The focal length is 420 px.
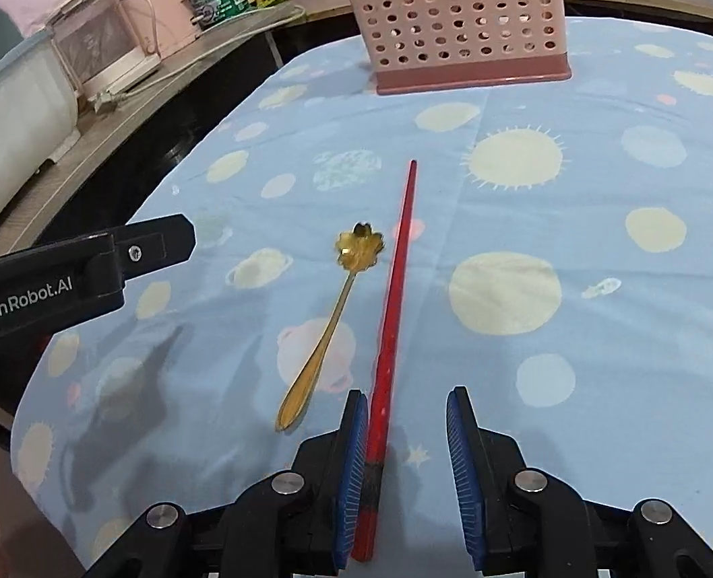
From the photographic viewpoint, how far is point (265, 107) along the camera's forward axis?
0.450 m

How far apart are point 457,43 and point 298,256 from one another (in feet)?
0.760

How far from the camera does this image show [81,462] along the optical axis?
0.673 ft

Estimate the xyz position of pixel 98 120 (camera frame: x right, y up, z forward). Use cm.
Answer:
(-39.2, 24.9, 50.0)

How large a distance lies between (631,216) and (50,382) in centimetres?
42.0

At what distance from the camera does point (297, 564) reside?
0.066 m

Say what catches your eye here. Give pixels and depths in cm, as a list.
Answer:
- red chopstick [397, 280]: 21.2 cm
- pink perforated utensil basket [457, 24]: 29.7 cm
- gold spoon [336, 313]: 21.3 cm

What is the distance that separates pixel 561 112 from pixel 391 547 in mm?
299

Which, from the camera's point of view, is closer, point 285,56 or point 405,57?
point 405,57

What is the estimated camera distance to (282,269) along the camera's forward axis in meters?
0.249

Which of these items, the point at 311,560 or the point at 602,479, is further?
the point at 602,479

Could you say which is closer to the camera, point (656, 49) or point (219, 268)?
point (219, 268)

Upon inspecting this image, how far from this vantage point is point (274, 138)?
37.5cm

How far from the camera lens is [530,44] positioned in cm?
29.2

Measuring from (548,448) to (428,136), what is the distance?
235mm

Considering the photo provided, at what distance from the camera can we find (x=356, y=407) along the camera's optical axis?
0.358 ft

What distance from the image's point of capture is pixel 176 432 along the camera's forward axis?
7.75 inches

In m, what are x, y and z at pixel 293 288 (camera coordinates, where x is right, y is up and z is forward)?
(-0.036, 0.000, 0.235)
